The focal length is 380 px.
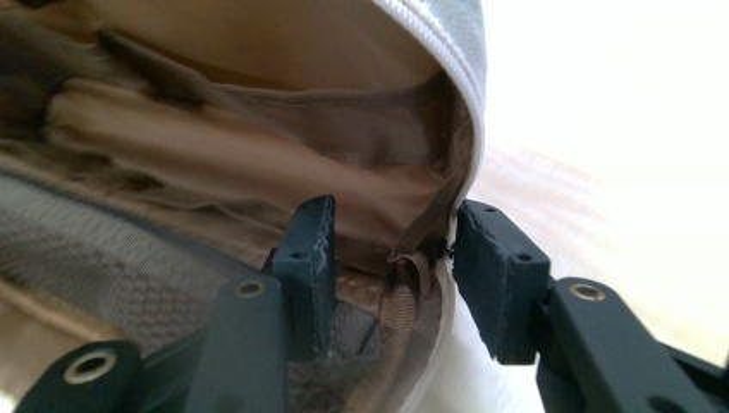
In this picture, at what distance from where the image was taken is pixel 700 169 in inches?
6.37

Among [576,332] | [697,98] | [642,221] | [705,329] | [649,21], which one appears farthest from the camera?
[649,21]

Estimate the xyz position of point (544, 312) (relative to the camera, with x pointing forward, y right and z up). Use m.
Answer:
(0.072, 0.035, -0.021)

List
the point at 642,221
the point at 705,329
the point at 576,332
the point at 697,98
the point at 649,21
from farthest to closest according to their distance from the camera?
1. the point at 649,21
2. the point at 697,98
3. the point at 642,221
4. the point at 705,329
5. the point at 576,332

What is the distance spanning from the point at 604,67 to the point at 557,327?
190 millimetres

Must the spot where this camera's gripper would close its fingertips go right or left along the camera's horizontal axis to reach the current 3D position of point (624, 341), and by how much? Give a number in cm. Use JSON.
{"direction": "right", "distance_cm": 3.2}

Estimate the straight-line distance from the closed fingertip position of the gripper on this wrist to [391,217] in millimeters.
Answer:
39

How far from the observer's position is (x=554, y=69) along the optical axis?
20.2cm

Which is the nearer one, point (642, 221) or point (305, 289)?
point (305, 289)

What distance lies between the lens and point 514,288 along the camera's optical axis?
0.074 meters

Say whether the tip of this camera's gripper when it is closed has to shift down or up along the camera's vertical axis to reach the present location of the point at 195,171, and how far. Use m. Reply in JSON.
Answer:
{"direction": "up", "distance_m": 0.022}

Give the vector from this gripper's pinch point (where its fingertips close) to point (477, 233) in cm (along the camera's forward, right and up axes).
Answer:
(-2.4, 1.8, 0.0)

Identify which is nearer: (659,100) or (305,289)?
(305,289)

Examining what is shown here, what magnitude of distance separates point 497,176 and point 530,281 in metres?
0.102

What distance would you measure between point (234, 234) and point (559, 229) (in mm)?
133

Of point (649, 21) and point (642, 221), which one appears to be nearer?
point (642, 221)

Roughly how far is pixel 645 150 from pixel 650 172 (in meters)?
0.013

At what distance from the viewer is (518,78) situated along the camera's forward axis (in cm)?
20.1

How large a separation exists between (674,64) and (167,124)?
0.260 metres

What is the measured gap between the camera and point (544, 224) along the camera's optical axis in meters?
0.154

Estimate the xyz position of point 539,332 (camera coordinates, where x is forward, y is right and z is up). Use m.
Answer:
(0.074, 0.035, -0.025)

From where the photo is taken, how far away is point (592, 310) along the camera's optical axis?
0.065 meters

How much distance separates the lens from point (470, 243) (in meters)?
0.092

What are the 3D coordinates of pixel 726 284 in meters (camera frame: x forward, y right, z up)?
(0.135, 0.132, -0.029)

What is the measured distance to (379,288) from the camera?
0.138m

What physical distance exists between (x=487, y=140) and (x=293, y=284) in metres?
0.136

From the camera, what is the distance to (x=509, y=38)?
219 millimetres
